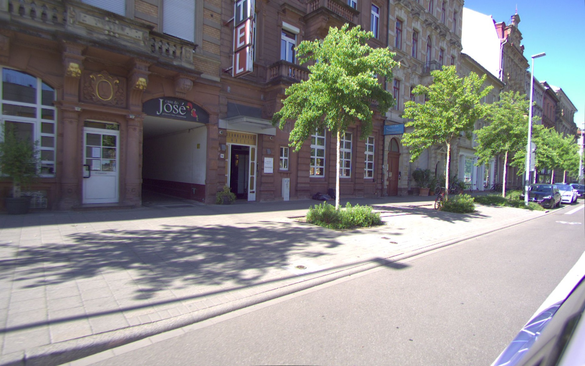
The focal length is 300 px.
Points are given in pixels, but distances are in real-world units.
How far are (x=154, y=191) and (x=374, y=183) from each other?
13.2 meters

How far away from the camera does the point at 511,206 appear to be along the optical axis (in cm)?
1715

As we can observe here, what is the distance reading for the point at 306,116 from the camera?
368 inches

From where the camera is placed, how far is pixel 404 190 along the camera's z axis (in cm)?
2139

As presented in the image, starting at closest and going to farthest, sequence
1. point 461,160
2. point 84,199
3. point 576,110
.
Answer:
1. point 84,199
2. point 461,160
3. point 576,110

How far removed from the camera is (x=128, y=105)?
976 centimetres

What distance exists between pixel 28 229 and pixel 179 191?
8029 millimetres

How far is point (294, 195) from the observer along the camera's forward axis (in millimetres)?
14693

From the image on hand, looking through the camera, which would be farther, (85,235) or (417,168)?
(417,168)

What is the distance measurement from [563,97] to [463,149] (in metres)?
52.9

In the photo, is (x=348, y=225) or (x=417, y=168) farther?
(x=417, y=168)

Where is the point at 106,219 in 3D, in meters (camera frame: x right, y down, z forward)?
(-4.57, 0.97, 7.58)

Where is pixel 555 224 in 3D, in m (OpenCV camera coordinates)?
(10.03, 1.61, 11.37)

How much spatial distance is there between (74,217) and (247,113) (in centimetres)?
734

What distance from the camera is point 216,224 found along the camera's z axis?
7.72 m

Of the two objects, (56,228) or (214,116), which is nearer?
(56,228)

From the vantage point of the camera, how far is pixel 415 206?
1427 cm

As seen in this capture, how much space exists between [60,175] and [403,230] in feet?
32.6

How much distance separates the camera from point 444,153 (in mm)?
25347

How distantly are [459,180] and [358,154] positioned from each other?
46.8 ft

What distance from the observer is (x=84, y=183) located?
30.7 ft

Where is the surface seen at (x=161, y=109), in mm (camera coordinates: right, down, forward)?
(-4437, -2345, 10535)

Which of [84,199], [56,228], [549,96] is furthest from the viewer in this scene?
[549,96]
